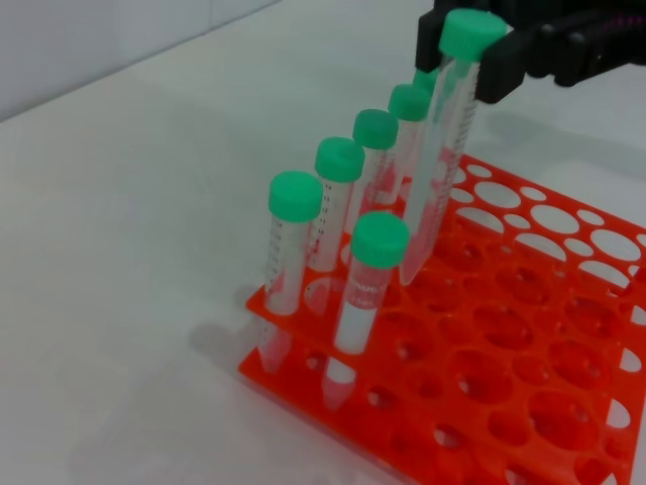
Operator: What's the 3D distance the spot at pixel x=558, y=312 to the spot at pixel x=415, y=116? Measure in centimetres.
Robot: The distance from the spot at pixel x=558, y=312 to the spot at pixel x=415, y=116 is 12 cm.
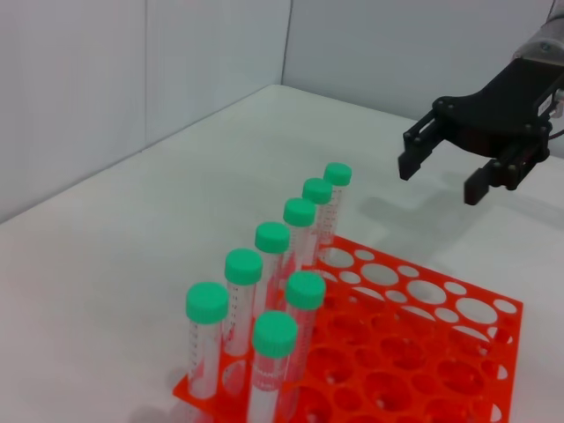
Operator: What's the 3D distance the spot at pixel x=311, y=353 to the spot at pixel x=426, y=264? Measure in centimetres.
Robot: The distance from the spot at pixel x=311, y=353 to the spot at pixel x=426, y=264 is 23 cm.
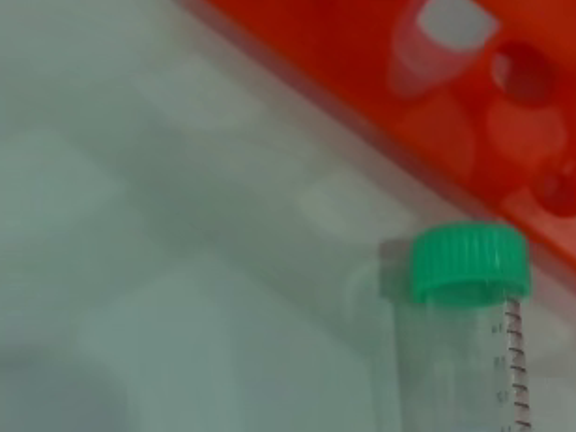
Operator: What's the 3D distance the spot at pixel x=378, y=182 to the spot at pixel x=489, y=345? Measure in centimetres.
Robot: The distance from the spot at pixel x=378, y=182 to the spot at pixel x=489, y=345 is 4 cm.
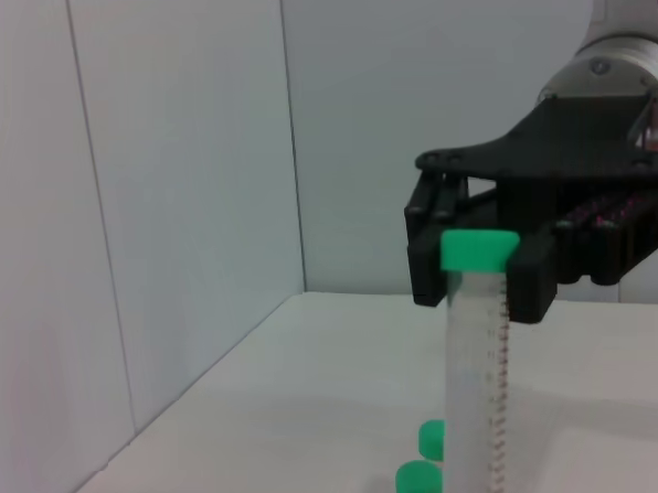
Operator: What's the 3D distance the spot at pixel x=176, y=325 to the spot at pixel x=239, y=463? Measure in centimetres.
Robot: The distance from the spot at pixel x=176, y=325 to the spot at pixel x=239, y=463 is 16 cm.
